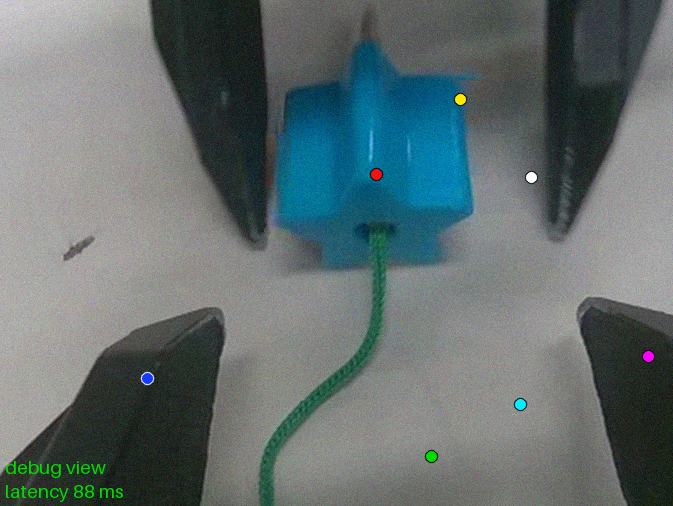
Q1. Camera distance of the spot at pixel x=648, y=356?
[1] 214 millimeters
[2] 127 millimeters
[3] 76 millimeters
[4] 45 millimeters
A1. 3

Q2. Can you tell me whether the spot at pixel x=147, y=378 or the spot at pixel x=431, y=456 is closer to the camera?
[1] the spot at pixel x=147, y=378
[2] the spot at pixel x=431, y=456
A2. 1

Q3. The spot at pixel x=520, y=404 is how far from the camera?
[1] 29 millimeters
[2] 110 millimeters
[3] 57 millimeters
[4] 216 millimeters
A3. 2

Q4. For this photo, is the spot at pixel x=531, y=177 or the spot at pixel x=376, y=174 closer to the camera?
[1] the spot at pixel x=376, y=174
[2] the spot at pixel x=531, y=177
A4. 1

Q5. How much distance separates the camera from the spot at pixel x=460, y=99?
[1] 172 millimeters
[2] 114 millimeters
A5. 2

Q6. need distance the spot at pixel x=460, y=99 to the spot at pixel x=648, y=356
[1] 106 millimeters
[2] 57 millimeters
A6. 2

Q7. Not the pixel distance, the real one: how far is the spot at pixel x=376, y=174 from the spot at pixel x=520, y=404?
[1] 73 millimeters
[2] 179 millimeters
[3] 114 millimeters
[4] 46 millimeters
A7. 4

